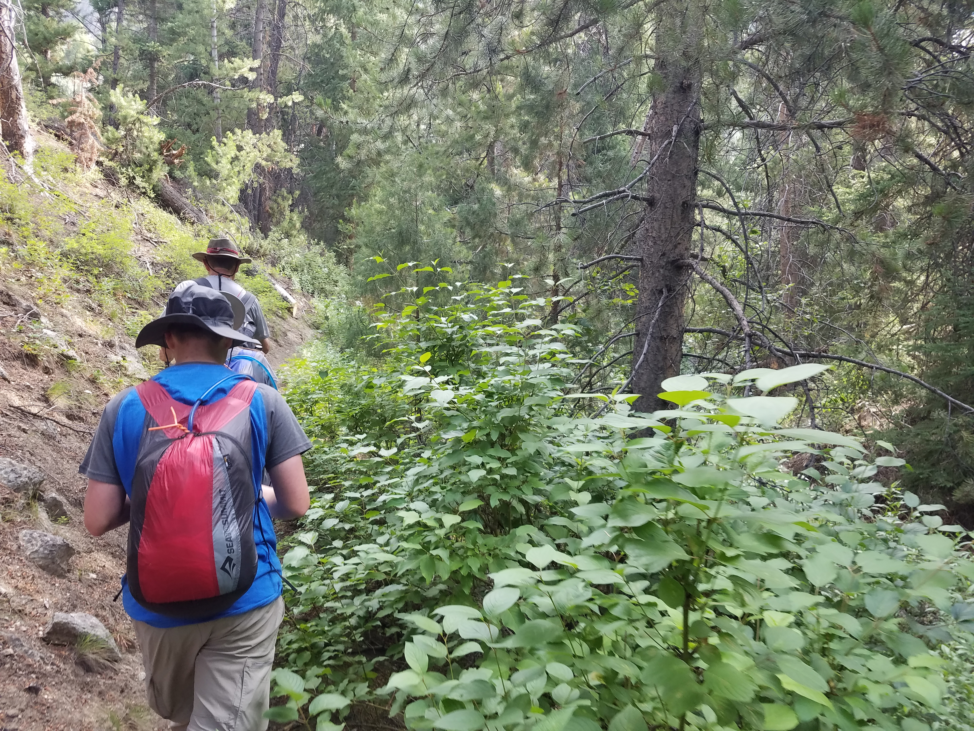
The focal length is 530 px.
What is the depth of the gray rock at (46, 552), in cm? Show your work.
Opposite edges: (19, 532), (73, 555)
Actual size ≈ 34.2 cm
Size in pixels = sqrt((73 - 19)^2 + (555 - 532)^2) = 59 px
Depth = focal length * actual size / size in pixels = 530 * 34.2 / 59 = 307.2 cm
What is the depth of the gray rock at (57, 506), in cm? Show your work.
Opposite edges: (48, 492), (65, 522)
Actual size ≈ 22.8 cm
Size in pixels = sqrt((65 - 48)^2 + (522 - 492)^2) = 34 px
Depth = focal length * actual size / size in pixels = 530 * 22.8 / 34 = 355.4 cm
